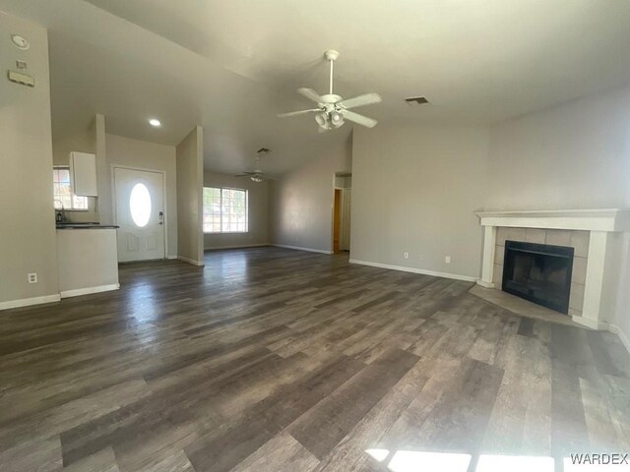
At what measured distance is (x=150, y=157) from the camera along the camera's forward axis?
633cm

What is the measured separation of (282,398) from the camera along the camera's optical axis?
5.53ft

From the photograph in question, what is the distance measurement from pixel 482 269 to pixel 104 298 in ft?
18.8

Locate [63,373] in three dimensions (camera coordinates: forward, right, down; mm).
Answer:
(1896, -1752, 957)

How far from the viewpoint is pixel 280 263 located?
21.3 feet

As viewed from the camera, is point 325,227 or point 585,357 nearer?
point 585,357

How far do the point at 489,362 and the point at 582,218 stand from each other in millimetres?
2325

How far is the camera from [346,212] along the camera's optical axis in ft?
29.8

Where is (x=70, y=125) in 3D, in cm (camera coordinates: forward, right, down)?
(516, -464, -210)

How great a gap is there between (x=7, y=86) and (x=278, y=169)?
627 centimetres

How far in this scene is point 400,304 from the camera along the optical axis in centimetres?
357

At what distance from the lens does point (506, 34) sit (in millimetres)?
2445

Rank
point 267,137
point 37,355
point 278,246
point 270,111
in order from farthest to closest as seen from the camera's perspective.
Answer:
point 278,246
point 267,137
point 270,111
point 37,355

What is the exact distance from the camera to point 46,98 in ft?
10.6

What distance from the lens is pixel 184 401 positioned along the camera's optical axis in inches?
64.5

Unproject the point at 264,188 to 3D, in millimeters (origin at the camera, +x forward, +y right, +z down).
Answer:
(9984, -1859, -1751)

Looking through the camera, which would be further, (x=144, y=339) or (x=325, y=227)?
(x=325, y=227)

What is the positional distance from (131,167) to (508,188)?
7427 mm

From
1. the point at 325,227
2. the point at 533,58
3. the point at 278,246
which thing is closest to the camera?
the point at 533,58

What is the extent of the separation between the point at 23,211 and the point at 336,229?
23.7 feet

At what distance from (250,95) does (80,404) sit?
4951mm

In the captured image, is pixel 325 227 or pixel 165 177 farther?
pixel 325 227

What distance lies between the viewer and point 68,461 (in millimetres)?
1223
